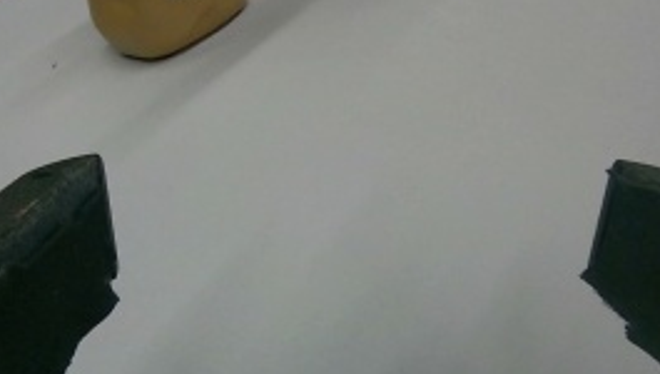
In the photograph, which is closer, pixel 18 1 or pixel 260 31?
pixel 260 31

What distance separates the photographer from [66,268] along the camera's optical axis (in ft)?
0.26

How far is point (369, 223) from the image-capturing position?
0.580ft

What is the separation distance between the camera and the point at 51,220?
76 mm

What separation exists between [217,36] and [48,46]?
11.1cm

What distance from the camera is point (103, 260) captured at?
0.292 ft

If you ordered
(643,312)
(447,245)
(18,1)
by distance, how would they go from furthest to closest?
1. (18,1)
2. (447,245)
3. (643,312)

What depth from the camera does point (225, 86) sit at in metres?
0.25

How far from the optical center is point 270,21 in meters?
0.29

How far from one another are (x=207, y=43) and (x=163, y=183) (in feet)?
0.34

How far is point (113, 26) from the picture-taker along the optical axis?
0.27 meters

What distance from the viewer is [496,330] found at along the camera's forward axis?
0.14 meters

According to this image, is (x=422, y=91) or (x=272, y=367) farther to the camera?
(x=422, y=91)

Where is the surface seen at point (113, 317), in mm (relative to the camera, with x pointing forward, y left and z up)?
(165, 68, -41)

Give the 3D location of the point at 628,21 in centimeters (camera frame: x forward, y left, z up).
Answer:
(23.5, -12.7, 7.0)

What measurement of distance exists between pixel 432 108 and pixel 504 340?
4.01 inches

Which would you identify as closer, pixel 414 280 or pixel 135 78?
pixel 414 280

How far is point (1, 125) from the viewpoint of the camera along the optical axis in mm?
260

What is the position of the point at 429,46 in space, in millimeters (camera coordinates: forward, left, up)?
(246, -44, 63)

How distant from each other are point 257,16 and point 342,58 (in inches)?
2.78

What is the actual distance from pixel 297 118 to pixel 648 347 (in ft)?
0.53

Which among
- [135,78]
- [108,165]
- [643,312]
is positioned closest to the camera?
[643,312]

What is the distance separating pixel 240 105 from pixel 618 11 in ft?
0.56
